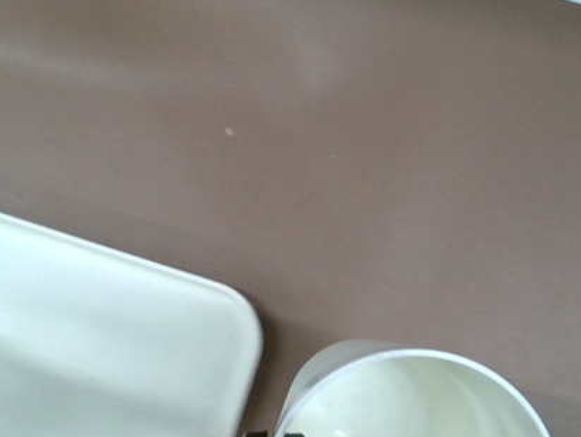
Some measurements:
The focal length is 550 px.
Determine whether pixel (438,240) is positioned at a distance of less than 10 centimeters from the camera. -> nope
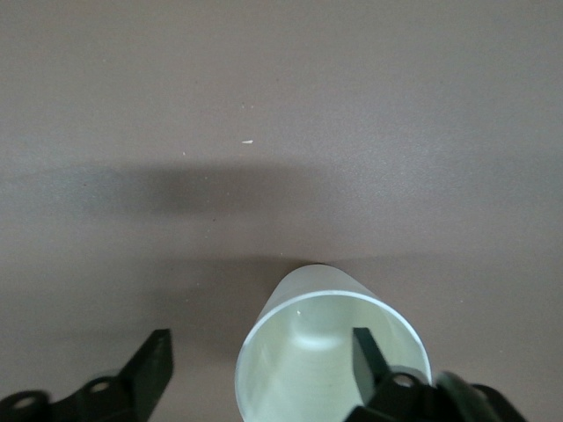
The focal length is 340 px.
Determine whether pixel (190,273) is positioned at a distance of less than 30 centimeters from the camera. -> yep
